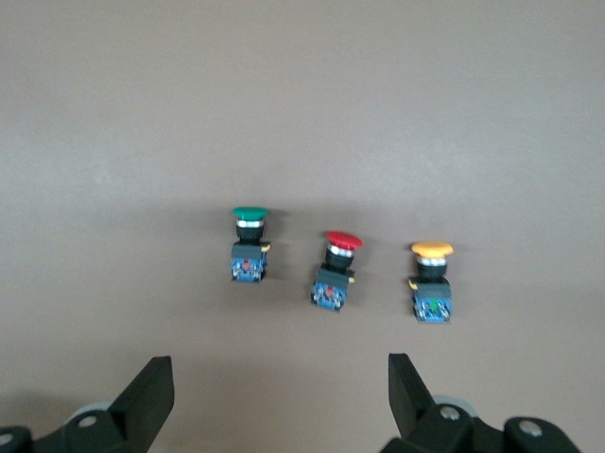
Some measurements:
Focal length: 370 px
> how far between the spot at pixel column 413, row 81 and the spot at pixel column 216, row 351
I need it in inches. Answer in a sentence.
The spot at pixel column 216, row 351 lies at a distance from the spot at pixel column 413, row 81 of about 14.4 inches.
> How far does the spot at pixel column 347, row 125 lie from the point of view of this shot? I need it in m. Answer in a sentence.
In this image, the depth of the spot at pixel column 347, row 125 is roughly 0.380 metres.
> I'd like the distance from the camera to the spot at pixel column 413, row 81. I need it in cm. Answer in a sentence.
From the lens, the spot at pixel column 413, row 81 is about 36.6 centimetres away.
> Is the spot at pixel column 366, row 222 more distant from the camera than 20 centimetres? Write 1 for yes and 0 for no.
1
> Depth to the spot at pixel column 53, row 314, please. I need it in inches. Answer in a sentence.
In this image, the depth of the spot at pixel column 53, row 314 is roughly 17.8 inches.
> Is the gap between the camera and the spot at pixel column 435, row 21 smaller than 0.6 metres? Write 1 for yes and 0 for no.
1
